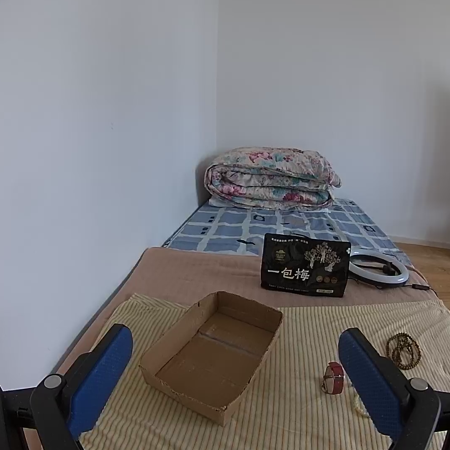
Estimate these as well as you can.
The width of the black snack bag is 6 inches.
Seen from the camera, the cardboard box seen at column 205, row 361 lies at a depth of 18 inches.
Between the striped cloth seen at column 291, row 438 and the black snack bag, the greater distance from the camera belongs to the black snack bag.
